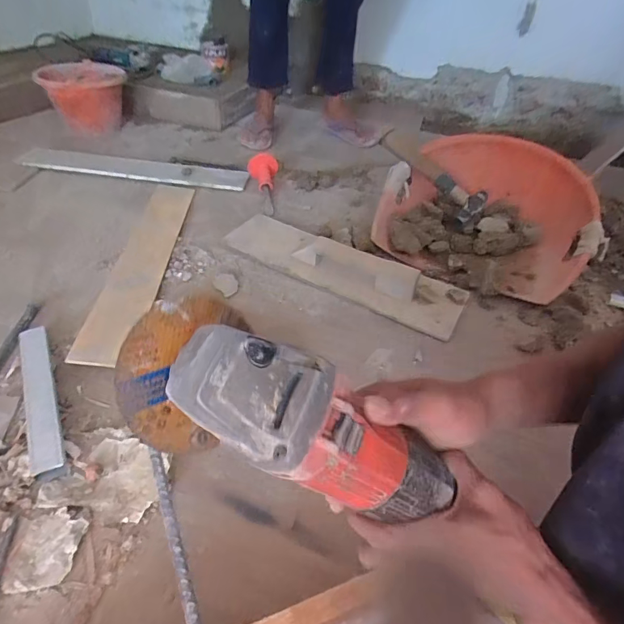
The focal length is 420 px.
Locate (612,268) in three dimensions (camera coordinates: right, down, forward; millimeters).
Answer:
(659, -96, 925)

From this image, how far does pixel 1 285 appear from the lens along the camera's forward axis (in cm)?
78.4

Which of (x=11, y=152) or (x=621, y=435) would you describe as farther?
(x=11, y=152)

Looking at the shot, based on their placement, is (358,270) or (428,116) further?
(428,116)

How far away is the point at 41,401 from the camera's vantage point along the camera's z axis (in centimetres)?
55.6

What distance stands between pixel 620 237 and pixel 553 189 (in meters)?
0.209

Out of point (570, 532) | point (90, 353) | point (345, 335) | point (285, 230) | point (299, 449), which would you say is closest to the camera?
point (299, 449)

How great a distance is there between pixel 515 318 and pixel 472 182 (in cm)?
42.6

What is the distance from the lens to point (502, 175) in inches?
42.59

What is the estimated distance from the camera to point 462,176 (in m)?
1.043

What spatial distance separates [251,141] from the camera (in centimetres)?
126.6

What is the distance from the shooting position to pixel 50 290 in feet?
2.530

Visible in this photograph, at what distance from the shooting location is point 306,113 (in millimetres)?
1620

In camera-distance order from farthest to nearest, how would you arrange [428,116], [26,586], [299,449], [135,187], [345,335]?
1. [428,116]
2. [135,187]
3. [345,335]
4. [26,586]
5. [299,449]

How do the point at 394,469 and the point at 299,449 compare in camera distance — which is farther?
the point at 394,469

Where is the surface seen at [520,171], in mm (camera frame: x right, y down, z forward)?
(536, -363, 1086)

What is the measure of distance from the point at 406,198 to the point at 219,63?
896 millimetres

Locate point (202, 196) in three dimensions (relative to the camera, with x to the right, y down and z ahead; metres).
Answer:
(-0.266, -0.281, 1.027)

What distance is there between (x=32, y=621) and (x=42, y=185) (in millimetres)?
897

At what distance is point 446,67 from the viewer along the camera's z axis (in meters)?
1.776

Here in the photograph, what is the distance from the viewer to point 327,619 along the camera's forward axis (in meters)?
0.379

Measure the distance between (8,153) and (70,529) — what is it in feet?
3.624

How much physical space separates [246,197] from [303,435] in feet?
3.145
